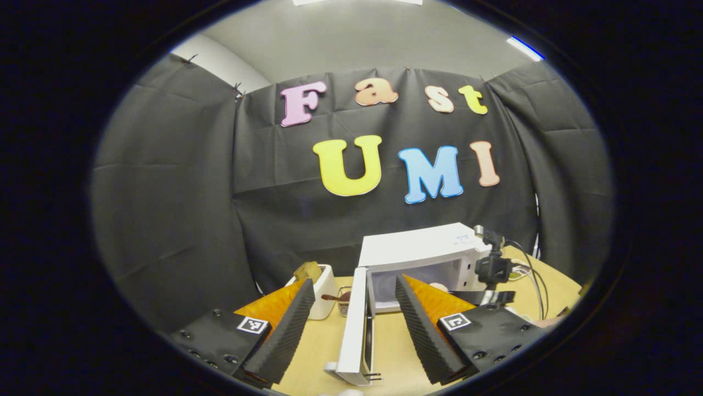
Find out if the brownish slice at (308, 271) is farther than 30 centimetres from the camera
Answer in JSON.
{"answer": true}
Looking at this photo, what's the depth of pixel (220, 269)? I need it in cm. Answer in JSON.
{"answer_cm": 62.9}
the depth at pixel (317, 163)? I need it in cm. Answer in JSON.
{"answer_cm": 87.2}
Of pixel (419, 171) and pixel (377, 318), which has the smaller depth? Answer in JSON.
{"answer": "pixel (377, 318)"}
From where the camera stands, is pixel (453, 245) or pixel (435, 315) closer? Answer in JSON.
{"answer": "pixel (435, 315)"}
